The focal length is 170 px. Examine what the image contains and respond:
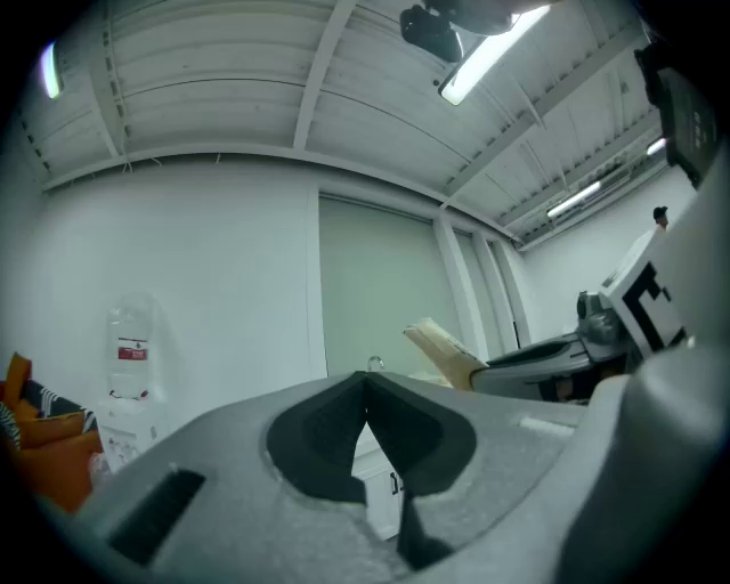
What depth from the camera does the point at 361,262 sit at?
4.831 feet

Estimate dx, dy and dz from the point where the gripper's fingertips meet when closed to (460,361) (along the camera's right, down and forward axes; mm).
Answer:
(82, 14, 35)

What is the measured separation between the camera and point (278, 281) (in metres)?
0.99

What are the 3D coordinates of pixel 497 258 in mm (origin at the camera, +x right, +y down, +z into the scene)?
(2552, -620, 2815)

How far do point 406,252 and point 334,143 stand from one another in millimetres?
1301

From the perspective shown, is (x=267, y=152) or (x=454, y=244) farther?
(x=454, y=244)

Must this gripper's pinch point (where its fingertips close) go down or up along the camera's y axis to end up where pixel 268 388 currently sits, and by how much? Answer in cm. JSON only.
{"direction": "down", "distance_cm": 47.5}

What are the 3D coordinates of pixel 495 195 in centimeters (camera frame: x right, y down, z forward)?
(201.6, -147.2, 209.4)

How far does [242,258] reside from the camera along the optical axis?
931 mm

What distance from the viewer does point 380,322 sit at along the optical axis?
136.2 centimetres

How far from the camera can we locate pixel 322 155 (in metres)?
1.25

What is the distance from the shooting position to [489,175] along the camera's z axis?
1750 mm

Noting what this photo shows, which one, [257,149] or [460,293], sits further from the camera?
[460,293]

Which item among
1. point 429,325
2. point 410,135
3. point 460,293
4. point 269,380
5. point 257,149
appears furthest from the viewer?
point 460,293

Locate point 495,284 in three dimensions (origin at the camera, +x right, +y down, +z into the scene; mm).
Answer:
(1982, -89, 2260)

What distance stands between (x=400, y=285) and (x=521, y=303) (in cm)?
257.2

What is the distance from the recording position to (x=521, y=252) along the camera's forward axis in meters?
3.48

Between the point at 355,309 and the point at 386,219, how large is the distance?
1097 millimetres

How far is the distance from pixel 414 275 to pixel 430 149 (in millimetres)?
1382

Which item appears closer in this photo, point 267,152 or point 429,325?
point 429,325

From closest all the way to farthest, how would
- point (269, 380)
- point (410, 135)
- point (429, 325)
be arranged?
1. point (429, 325)
2. point (269, 380)
3. point (410, 135)

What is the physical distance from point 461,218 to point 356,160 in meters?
1.76

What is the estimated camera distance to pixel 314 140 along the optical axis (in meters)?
1.25

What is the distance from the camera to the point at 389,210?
1.88 m

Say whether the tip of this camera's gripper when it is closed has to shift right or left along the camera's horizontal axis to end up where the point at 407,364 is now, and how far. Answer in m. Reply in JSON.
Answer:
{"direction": "right", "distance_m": 0.344}

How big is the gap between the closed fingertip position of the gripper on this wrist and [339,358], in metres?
1.12

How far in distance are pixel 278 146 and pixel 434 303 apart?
6.704ft
